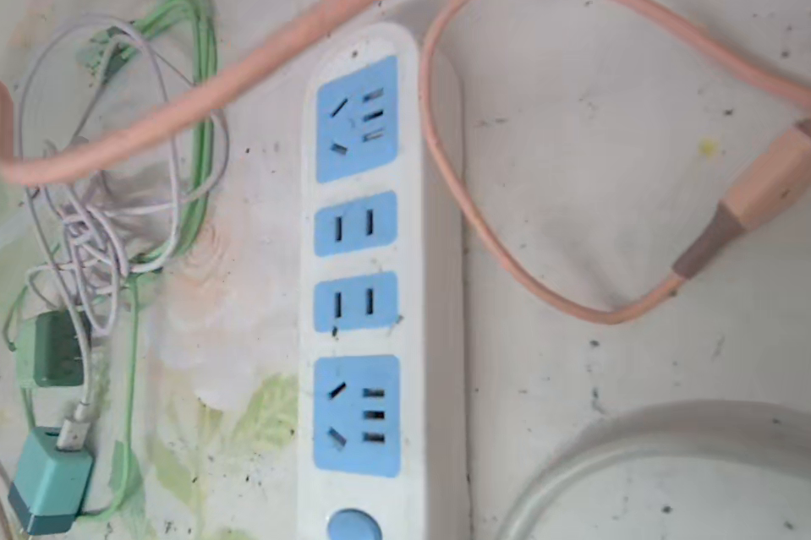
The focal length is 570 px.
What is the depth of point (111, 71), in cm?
35.7
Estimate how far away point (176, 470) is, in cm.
28.1
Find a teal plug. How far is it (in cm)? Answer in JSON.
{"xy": [55, 472], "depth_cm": 31.2}
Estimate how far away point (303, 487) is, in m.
0.191
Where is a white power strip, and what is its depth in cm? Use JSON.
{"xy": [382, 490], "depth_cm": 17.1}
